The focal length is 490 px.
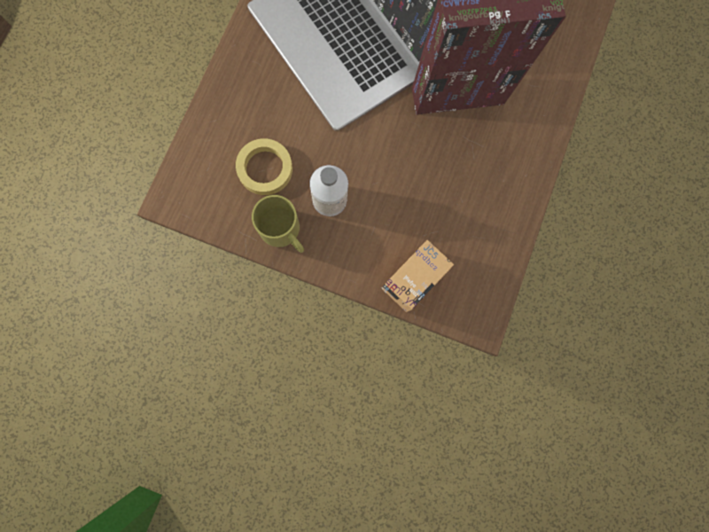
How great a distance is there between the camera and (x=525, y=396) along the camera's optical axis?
1.677 metres

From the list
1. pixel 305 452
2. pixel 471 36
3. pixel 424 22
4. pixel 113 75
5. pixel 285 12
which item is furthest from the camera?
pixel 113 75

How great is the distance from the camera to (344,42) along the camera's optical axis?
3.400 feet

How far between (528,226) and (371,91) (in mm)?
424

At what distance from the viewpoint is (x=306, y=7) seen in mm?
1045

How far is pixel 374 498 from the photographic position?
1608mm

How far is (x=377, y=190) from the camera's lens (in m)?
1.002

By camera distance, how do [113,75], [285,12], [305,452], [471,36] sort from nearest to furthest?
[471,36] < [285,12] < [305,452] < [113,75]

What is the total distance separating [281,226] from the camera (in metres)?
0.978

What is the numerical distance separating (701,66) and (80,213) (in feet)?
7.767

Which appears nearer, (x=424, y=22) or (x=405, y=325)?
(x=424, y=22)

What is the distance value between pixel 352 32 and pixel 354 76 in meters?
0.101

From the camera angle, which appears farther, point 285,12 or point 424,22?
point 285,12

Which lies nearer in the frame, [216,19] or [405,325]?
[405,325]

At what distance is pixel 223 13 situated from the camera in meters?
1.857

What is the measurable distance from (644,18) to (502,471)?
70.33 inches

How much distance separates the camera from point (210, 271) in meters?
1.703

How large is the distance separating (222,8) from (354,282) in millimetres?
1428

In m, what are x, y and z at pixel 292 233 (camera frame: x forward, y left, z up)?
(0.928, 0.116, 0.061)

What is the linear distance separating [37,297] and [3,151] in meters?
0.544

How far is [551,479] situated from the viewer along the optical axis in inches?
64.50

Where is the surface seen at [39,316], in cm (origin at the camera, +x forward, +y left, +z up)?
(165.7, 105.7, -17.1)

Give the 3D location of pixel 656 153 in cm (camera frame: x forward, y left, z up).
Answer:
(183.5, -112.1, 41.7)
